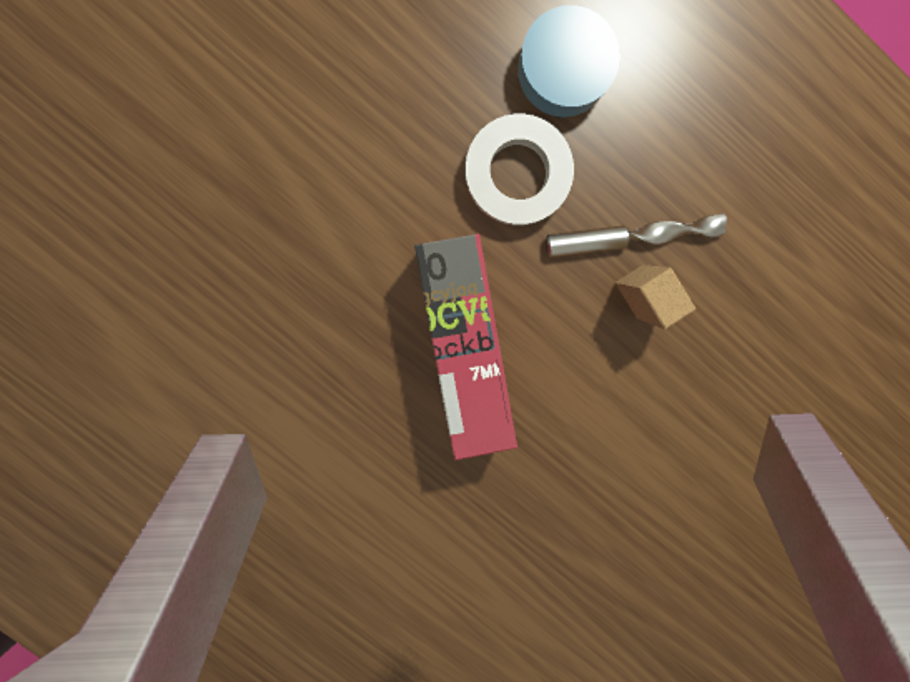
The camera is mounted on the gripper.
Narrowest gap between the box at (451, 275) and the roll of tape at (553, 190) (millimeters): 13
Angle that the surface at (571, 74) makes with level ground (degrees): 0
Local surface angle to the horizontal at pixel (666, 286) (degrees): 0
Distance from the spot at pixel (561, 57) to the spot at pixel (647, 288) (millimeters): 127
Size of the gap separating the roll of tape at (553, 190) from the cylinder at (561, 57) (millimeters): 8
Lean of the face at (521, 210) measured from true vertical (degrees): 90
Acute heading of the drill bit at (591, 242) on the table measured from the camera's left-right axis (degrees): 8
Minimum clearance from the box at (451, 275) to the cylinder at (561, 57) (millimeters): 78
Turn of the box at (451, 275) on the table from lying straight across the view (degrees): 79
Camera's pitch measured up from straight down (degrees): 8
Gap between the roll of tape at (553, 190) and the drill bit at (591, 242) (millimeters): 9
